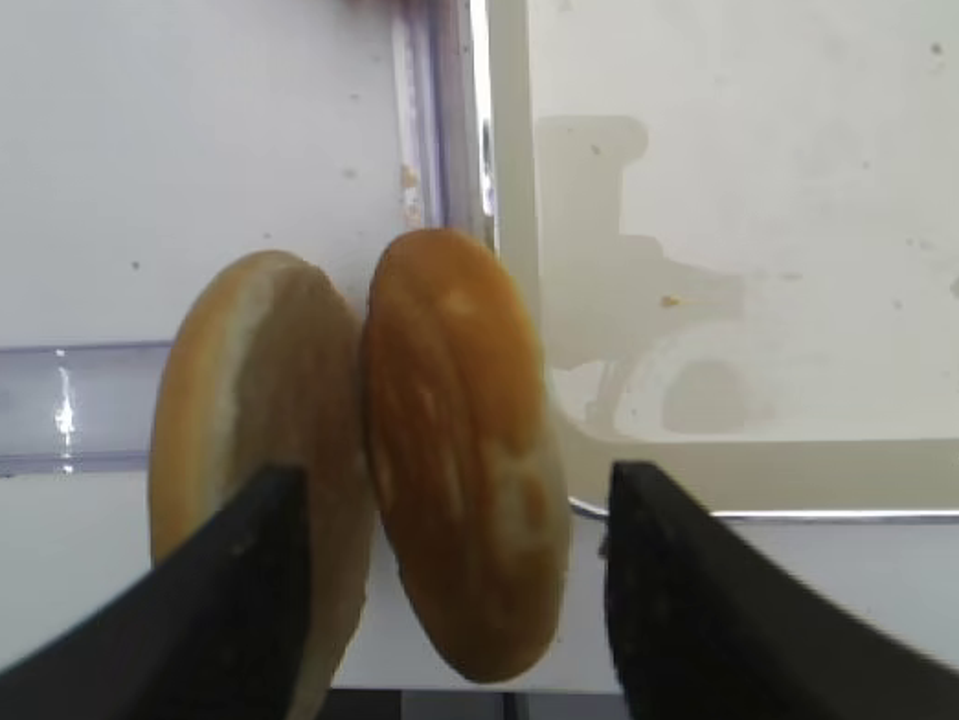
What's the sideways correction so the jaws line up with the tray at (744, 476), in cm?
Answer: 6.8 centimeters to the right
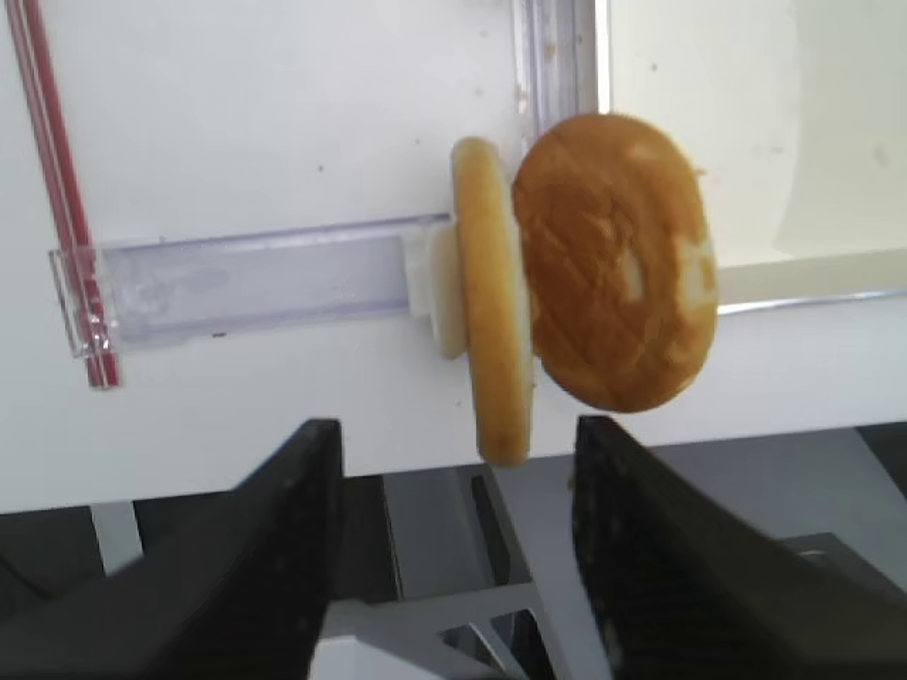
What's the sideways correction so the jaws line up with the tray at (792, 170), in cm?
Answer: 12.3 centimeters to the right
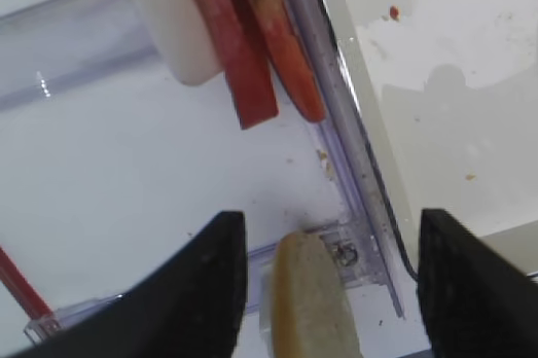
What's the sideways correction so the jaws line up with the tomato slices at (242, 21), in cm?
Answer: 2.6 centimeters to the left
